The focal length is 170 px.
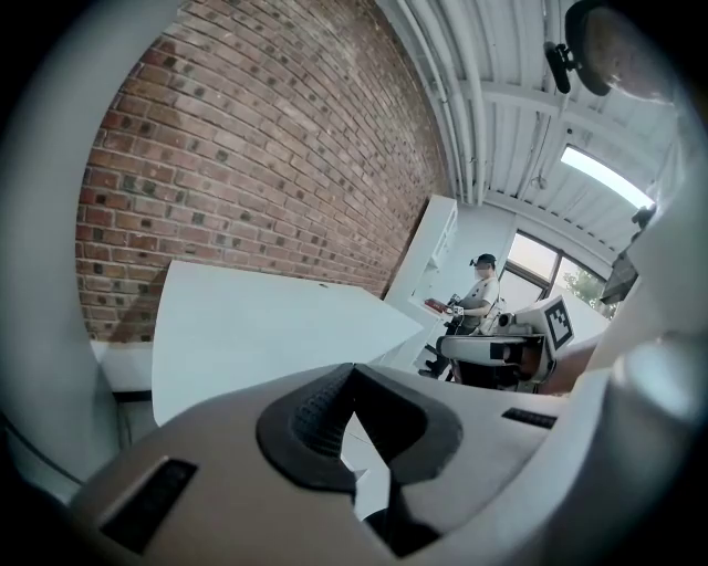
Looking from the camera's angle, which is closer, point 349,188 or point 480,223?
point 349,188

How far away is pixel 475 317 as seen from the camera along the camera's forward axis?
5.260 feet

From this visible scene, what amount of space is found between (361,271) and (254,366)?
1.15 meters

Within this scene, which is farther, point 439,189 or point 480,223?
point 480,223

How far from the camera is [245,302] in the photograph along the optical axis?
1.517 feet

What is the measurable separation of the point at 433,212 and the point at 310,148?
1424 millimetres

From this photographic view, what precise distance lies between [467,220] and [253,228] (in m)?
3.08

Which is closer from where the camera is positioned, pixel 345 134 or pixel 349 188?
pixel 345 134

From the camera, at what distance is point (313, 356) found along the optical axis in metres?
0.39

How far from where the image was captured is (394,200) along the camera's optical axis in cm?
126.5

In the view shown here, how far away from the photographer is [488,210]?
2256 mm

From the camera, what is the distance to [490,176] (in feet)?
6.17

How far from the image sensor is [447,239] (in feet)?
5.96

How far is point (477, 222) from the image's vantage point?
2.35 metres

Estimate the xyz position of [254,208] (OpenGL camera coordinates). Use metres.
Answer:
(-0.402, 0.312, -0.592)

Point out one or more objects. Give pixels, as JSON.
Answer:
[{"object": "person", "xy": [478, 304]}]

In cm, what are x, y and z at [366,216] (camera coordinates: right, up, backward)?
(9.0, 47.6, -111.0)

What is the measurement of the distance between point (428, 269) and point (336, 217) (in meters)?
1.53
